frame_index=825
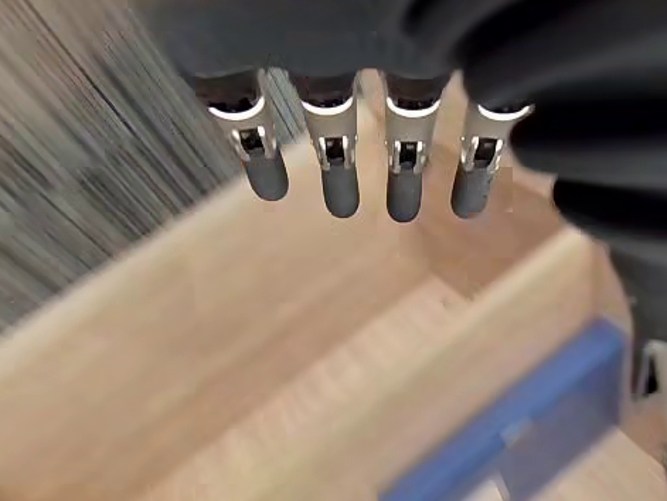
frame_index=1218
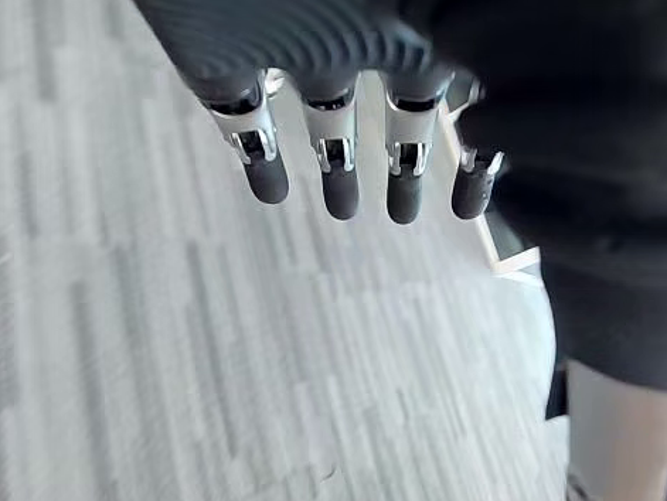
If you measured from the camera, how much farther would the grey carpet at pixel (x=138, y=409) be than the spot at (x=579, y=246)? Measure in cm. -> 63.5 centimeters
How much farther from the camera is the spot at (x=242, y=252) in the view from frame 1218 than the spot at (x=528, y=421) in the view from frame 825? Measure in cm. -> 61.4 centimeters
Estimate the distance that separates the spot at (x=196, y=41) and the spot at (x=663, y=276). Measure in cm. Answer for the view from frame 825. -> 8.3 centimeters
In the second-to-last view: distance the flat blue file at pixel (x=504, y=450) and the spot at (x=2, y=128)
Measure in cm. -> 65.4 centimeters
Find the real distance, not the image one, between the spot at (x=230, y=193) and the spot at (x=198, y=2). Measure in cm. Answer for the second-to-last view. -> 60.7 centimeters
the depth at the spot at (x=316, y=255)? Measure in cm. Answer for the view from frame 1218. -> 119.4 centimeters
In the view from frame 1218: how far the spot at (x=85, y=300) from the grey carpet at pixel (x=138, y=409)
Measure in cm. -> 18.4 centimeters
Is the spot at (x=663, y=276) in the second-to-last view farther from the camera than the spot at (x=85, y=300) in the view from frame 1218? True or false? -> false
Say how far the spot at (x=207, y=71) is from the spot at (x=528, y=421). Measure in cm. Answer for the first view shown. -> 40.9 centimeters
